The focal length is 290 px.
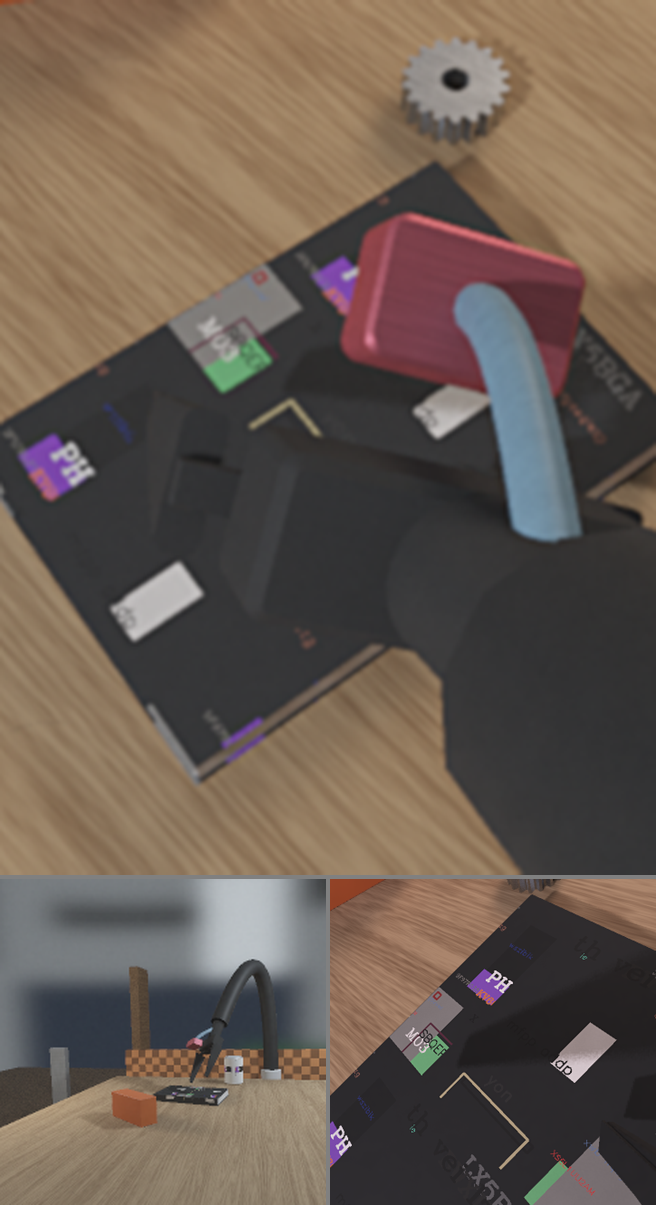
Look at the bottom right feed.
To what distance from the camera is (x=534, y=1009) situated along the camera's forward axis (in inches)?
6.44

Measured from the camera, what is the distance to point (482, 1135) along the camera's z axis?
14.5 centimetres

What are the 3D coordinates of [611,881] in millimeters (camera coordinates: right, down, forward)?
(81, -111, 211)

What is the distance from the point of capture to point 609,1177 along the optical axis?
0.13 m

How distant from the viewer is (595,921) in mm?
202

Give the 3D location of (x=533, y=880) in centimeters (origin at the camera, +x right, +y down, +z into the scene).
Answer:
(2.9, -12.0, 21.8)

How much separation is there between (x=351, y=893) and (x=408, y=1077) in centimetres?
23.1

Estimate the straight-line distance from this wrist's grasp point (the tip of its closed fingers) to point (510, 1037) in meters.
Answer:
0.07

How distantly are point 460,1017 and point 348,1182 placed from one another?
113mm

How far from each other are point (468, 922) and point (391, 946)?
7.2 centimetres

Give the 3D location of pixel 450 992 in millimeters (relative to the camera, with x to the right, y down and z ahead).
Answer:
(-27, -32, 182)

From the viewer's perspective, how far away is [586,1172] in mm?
129

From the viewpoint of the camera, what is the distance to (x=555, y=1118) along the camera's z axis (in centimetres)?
14.0

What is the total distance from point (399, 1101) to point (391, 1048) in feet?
0.12

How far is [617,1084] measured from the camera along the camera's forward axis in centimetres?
14.0

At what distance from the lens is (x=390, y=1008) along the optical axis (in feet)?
0.72

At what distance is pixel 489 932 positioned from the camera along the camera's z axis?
0.727 feet

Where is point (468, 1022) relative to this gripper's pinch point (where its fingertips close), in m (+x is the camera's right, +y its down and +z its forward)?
(-0.002, -0.048, 0.063)

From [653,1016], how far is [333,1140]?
0.614 ft

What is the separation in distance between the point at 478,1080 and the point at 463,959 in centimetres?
10.5
